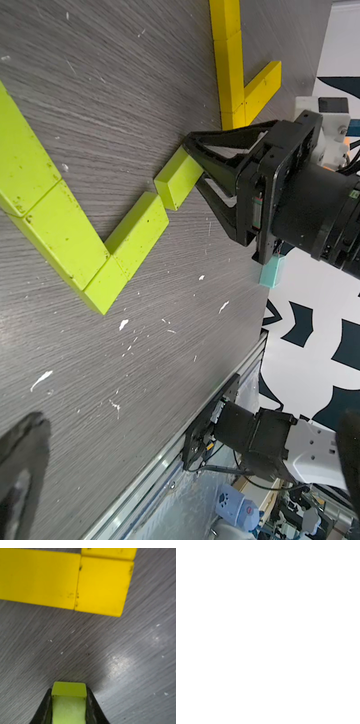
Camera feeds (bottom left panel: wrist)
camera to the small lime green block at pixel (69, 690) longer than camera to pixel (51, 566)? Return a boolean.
true
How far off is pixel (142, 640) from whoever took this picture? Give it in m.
The camera is 0.086 m from pixel (142, 640).
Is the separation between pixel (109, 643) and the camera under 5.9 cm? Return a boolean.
false
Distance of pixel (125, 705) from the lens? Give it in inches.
Approximately 4.0 in.
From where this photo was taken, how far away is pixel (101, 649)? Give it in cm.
I'd estimate 8.7 cm.
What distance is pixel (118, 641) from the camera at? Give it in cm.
It's about 8.6 cm away.
